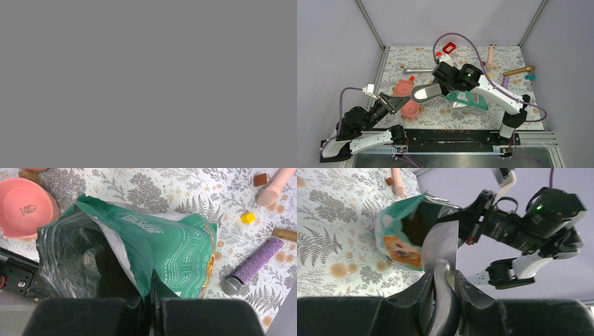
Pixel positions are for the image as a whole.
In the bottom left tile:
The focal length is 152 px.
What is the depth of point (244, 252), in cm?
49.4
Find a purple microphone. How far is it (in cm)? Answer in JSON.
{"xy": [252, 266], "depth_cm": 47.0}
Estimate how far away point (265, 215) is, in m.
0.488
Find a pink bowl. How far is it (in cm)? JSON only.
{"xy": [26, 208], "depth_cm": 35.4}
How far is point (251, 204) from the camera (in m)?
0.474
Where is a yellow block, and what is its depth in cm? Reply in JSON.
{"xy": [247, 218], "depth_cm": 45.2}
